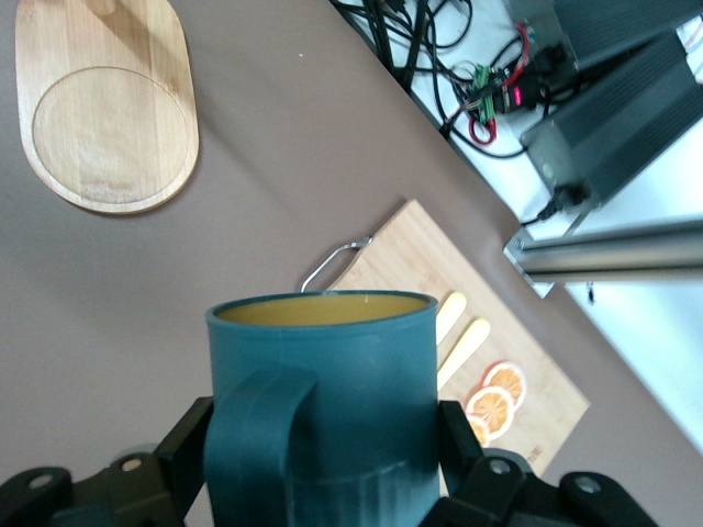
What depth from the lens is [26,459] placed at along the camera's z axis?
1.124ft

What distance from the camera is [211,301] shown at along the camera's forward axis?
393mm

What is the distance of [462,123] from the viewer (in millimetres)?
495

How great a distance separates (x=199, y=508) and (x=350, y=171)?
0.351 meters

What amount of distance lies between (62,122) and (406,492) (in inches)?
15.55

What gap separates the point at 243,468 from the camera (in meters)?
0.092

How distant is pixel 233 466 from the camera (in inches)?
3.66

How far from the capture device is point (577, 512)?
0.308 feet

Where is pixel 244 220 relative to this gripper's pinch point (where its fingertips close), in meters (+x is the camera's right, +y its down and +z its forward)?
(-0.095, -0.108, 0.242)

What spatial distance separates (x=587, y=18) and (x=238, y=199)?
45.0 centimetres

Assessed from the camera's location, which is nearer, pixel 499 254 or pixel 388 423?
pixel 388 423

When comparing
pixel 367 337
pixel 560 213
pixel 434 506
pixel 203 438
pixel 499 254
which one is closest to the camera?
pixel 434 506

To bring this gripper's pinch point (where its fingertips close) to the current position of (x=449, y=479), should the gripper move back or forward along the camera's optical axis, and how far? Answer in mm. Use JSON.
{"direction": "back", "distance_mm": 34}

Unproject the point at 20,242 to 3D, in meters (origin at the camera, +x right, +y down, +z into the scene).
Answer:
(-0.276, -0.022, 0.348)

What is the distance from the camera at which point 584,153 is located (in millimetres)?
479

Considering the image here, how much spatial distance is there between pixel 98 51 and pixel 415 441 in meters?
0.414

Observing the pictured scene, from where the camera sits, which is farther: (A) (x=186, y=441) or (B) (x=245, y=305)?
(B) (x=245, y=305)

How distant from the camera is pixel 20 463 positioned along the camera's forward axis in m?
0.341

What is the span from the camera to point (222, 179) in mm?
402

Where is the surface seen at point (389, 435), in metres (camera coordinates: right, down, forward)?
(0.009, 0.046, 0.116)

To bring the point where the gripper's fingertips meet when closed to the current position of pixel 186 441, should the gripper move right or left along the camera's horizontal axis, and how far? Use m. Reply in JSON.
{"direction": "left", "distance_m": 0.039}

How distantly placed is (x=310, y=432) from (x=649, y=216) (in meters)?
0.647

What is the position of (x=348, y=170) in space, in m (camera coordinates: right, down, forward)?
(-0.006, -0.101, 0.442)

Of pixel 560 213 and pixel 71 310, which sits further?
pixel 560 213

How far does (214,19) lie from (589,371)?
57.7 centimetres

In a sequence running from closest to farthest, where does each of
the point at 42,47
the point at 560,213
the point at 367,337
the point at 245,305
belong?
the point at 367,337 → the point at 245,305 → the point at 42,47 → the point at 560,213

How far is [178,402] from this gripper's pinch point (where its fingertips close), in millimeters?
268
